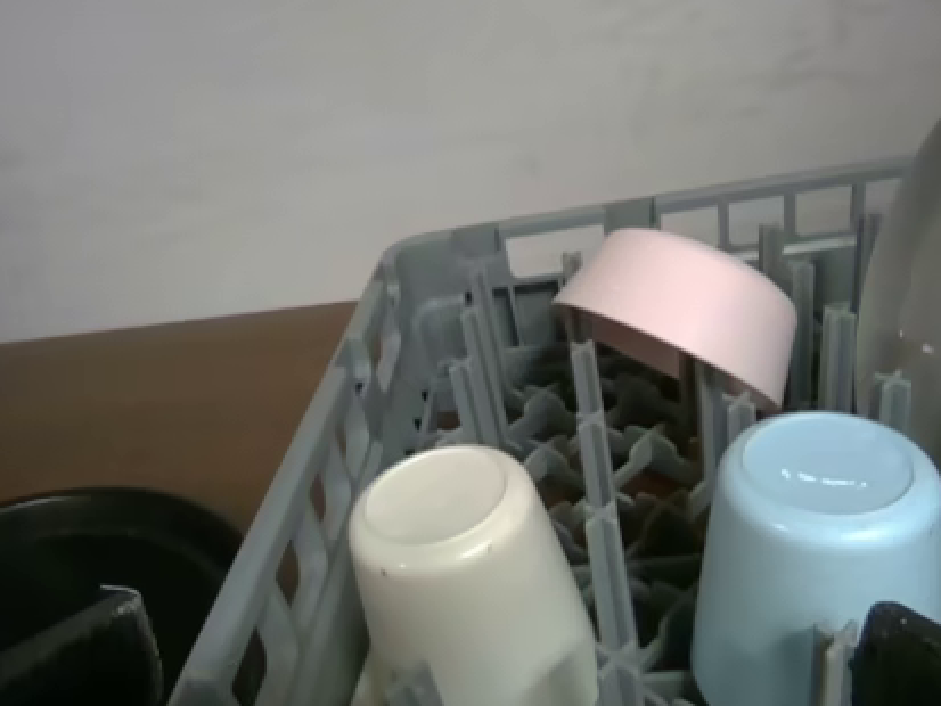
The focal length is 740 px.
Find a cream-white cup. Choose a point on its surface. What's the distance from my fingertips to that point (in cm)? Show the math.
Where the fingertips would meet: pixel (502, 637), depth ≈ 9.5 cm
Cream-white cup: pixel (461, 570), depth ≈ 20.0 cm
Ahead = object depth − fingertip depth = 20.0 − 9.5 = 10.5 cm
Right of the fingertips ≈ -1.1 cm
Down from the fingertips ≈ 2.1 cm
Total distance = √(ahead² + right² + down²) = √(10.5² + (-1.1)² + 2.1²) = 10.8 cm
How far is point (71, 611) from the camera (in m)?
0.36
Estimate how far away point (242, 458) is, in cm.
46.2
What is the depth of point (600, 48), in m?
0.54
